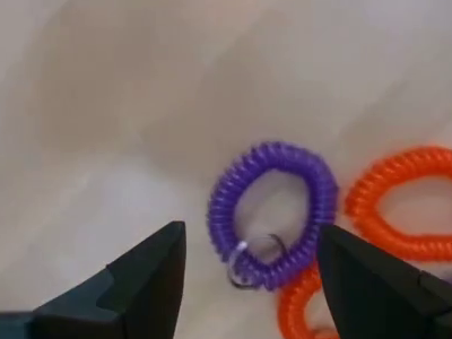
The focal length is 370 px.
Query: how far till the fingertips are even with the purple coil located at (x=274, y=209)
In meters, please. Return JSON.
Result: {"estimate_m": 0.033}
